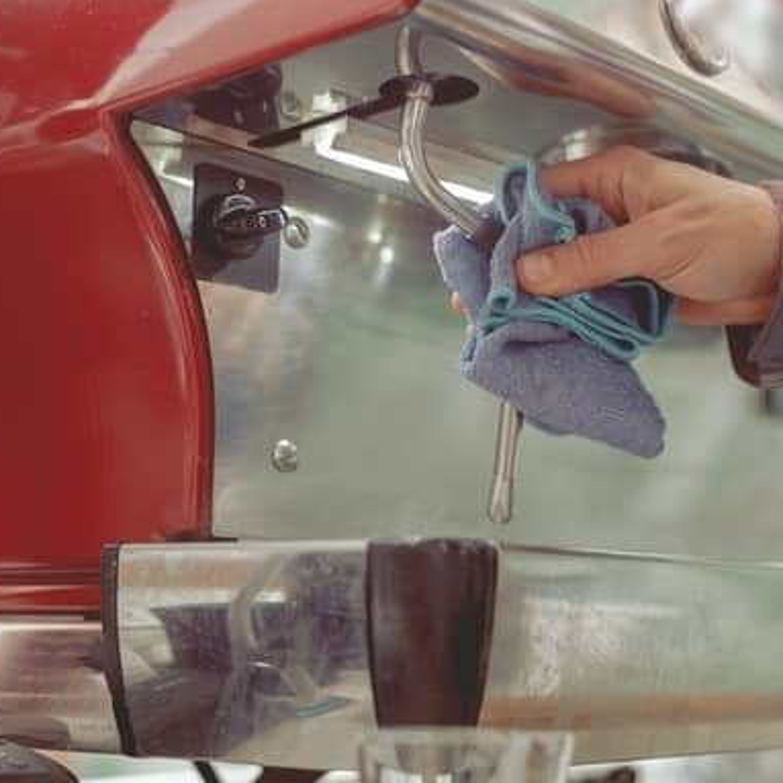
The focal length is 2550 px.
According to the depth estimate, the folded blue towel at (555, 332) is 1.065 m from the camera.
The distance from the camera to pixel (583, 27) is 1.036 m.
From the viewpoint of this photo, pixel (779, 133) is 1.165 m away.
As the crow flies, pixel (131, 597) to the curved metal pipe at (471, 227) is 0.209 m.
